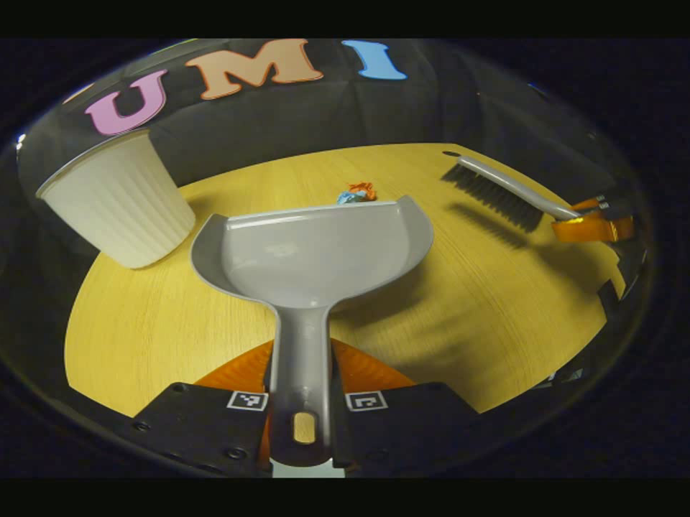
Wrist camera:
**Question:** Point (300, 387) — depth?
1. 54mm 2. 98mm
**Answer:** 2. 98mm

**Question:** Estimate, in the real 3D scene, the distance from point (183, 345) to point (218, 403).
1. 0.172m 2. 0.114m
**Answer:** 1. 0.172m

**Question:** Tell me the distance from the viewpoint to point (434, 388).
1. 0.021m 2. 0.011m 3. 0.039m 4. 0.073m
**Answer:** 4. 0.073m

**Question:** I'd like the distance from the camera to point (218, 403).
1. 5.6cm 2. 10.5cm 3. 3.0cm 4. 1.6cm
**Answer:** 1. 5.6cm

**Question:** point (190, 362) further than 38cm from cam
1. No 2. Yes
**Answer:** 1. No

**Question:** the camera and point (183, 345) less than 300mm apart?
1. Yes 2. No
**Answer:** 1. Yes

